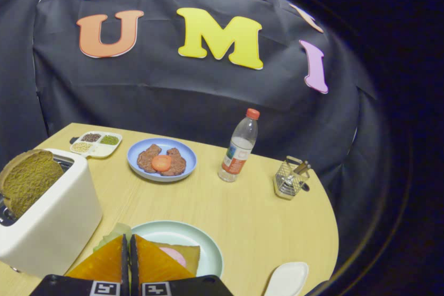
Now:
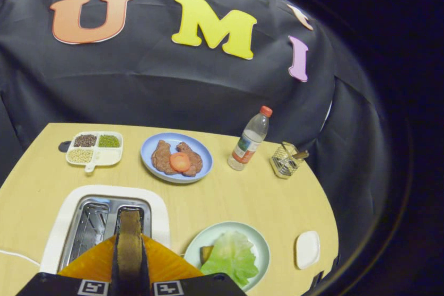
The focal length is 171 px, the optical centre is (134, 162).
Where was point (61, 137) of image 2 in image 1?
[76, 133]
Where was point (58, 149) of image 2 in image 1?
[68, 141]
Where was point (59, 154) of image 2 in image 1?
[67, 144]
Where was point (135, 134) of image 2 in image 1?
[134, 137]
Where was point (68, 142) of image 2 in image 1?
[78, 137]
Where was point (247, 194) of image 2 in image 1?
[227, 205]
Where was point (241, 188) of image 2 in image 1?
[222, 197]
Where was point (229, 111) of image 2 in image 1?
hidden
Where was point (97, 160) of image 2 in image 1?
[92, 152]
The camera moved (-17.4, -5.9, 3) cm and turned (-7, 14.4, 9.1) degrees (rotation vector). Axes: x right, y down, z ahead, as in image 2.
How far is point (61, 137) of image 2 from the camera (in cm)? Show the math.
In image 1: (76, 133)
Lens distortion: too large to triangulate
Depth ≈ 54.7 cm
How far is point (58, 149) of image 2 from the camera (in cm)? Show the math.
In image 1: (68, 141)
Lens distortion: too large to triangulate
Depth ≈ 49.0 cm
